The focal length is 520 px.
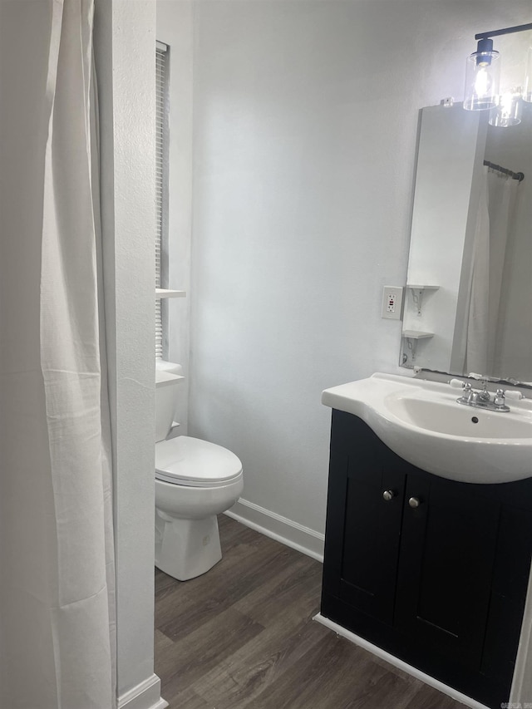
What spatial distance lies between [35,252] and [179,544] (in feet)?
4.86

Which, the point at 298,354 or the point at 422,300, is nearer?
the point at 422,300

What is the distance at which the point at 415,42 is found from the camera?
6.07 ft

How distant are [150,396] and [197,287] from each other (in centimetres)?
141

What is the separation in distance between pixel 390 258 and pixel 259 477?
1258 mm

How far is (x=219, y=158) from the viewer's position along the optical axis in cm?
256

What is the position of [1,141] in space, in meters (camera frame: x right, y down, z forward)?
(-0.55, -0.44, 1.09)

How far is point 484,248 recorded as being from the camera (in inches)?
69.6

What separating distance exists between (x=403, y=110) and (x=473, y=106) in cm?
28

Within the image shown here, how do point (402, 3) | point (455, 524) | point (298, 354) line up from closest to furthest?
1. point (455, 524)
2. point (402, 3)
3. point (298, 354)

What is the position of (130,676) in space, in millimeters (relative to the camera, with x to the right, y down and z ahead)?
(-389, 923, 1495)

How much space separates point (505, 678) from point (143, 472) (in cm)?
120

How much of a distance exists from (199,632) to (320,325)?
128 cm

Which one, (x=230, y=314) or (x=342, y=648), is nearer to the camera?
(x=342, y=648)

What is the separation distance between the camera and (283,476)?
2.49 metres

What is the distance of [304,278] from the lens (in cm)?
229

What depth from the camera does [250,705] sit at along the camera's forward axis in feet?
5.23

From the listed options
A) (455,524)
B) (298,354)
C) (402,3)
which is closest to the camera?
(455,524)

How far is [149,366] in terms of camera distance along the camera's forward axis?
1.41m

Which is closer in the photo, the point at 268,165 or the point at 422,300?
the point at 422,300

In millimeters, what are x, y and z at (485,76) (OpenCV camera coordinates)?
(693, -881, 1653)

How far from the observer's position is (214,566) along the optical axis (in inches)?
90.4

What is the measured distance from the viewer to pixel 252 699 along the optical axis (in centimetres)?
162
